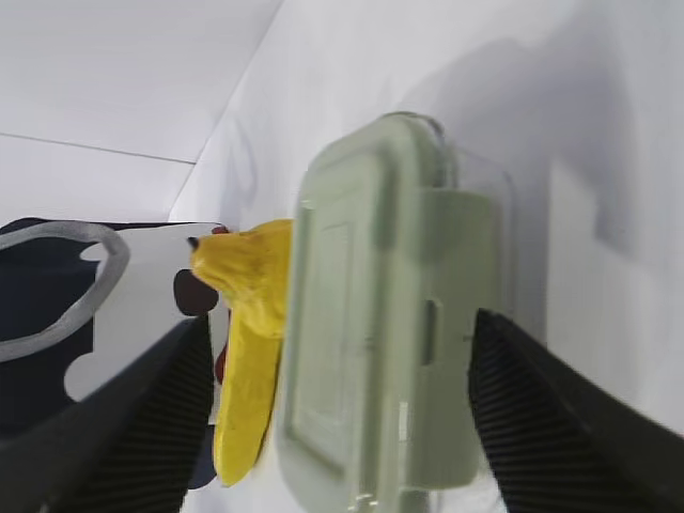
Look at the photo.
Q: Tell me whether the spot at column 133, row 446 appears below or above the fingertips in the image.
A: below
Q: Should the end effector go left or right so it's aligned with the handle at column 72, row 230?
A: left
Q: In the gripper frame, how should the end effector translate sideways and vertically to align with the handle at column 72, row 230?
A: 218 mm left and 104 mm down
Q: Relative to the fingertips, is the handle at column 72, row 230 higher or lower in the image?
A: higher
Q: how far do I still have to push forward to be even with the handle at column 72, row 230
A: roughly 310 mm
